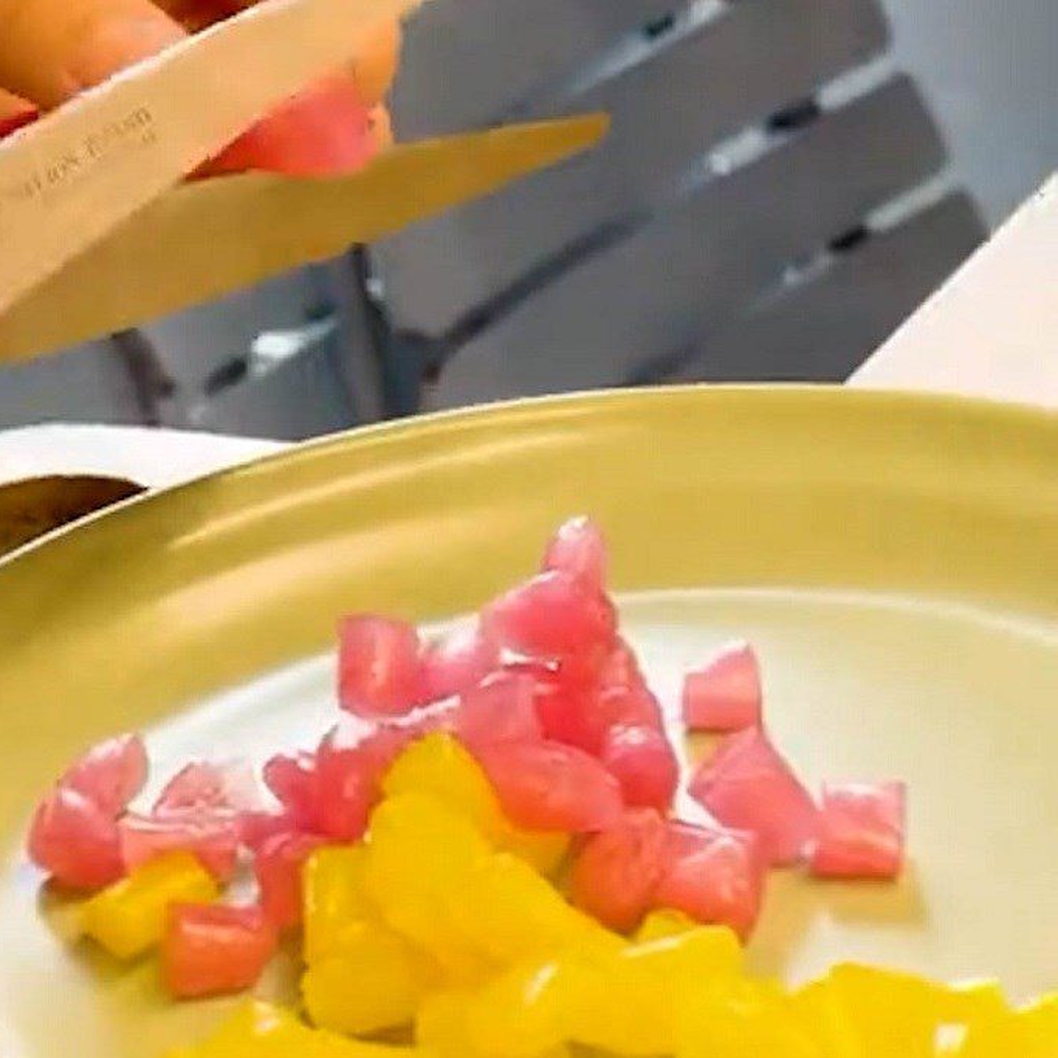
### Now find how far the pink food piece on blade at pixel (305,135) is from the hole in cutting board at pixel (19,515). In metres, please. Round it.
About 0.14m

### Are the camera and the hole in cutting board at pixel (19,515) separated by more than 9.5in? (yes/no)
Yes

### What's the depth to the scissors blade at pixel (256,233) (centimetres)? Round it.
About 50cm

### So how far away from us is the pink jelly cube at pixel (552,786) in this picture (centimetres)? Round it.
About 43cm

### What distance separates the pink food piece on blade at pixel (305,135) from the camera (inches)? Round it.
About 18in

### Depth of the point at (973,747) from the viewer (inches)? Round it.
About 18in

